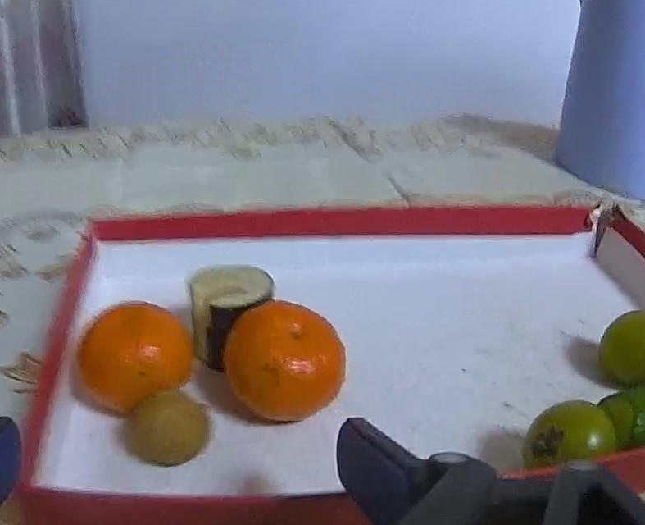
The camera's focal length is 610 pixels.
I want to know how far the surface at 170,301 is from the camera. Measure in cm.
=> 29.7 cm.
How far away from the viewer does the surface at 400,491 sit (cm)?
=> 11.6 cm.
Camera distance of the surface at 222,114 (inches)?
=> 48.3 in.
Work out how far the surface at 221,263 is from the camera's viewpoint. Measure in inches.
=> 12.7 in.
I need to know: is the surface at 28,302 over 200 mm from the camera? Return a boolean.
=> True
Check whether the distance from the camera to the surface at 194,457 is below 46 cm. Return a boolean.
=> True
